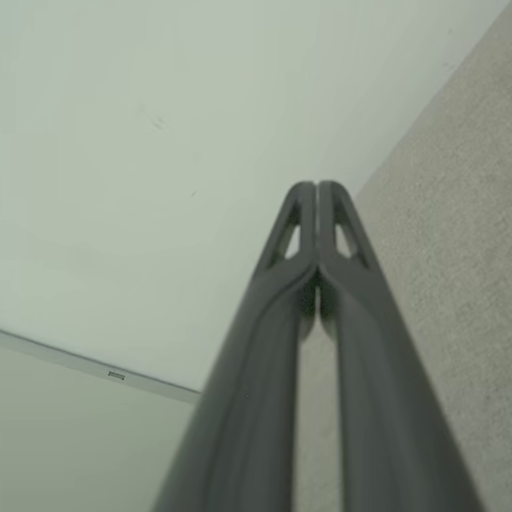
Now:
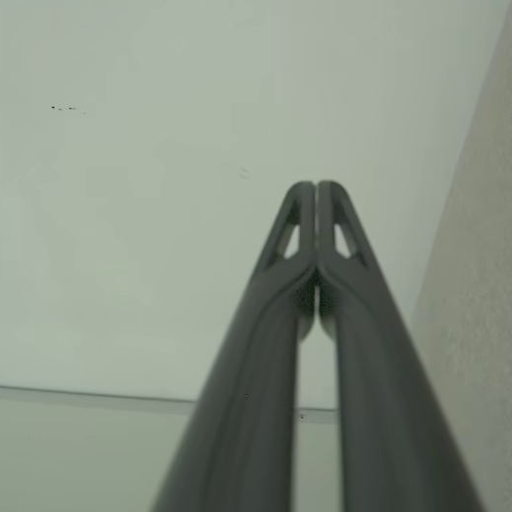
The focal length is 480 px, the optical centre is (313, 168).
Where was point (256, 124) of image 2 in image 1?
[189, 77]
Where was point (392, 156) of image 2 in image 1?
[306, 156]
